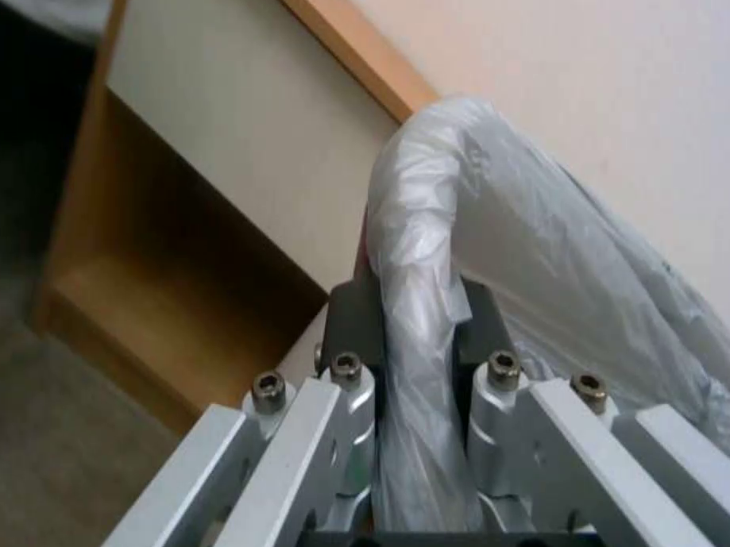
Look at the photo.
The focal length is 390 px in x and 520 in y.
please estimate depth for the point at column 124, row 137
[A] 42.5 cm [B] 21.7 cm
[A] 42.5 cm
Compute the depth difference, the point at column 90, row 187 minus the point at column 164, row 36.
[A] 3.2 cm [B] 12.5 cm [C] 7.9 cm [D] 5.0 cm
[C] 7.9 cm
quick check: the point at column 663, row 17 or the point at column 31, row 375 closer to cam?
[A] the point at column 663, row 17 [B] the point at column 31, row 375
[B] the point at column 31, row 375
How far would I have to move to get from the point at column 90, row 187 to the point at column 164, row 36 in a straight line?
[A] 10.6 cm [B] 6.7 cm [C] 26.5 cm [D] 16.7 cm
[D] 16.7 cm
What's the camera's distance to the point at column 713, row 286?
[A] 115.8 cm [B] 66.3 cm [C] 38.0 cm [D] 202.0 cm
[B] 66.3 cm
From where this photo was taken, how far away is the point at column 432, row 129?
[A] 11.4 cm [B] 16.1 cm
[A] 11.4 cm
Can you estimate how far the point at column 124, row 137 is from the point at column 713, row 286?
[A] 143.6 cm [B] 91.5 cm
[B] 91.5 cm
